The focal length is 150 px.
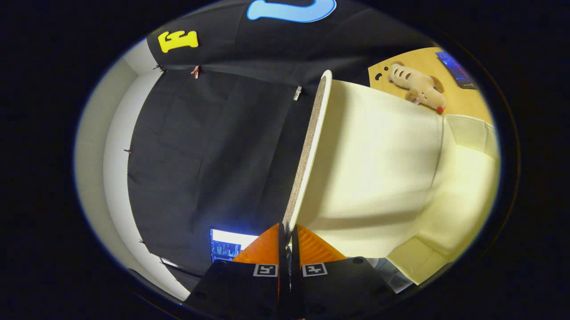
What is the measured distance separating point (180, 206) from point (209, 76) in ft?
3.66

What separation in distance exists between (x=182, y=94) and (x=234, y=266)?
4.051 ft

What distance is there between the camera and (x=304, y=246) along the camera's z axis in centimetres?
9.4

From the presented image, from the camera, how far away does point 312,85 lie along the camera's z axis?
79.4cm

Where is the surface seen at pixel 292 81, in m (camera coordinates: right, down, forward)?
(0.023, -0.623, 0.794)

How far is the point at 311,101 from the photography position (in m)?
0.87

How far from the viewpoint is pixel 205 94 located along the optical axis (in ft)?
2.55

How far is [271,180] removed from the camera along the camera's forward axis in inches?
35.28

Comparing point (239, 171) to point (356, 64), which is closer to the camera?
point (356, 64)

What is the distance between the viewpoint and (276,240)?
0.340 ft

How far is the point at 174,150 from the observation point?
788mm

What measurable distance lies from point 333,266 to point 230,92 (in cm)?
105.3

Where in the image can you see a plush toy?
(418,86)

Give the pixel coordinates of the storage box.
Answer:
[392,177]

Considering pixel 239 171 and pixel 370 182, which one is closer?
pixel 370 182

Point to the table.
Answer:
[462, 100]

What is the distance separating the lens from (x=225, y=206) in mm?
870

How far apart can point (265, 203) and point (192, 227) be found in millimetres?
637

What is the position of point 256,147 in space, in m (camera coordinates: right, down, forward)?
(-0.195, -0.126, 0.867)

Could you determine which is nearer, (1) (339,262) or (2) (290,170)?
(1) (339,262)
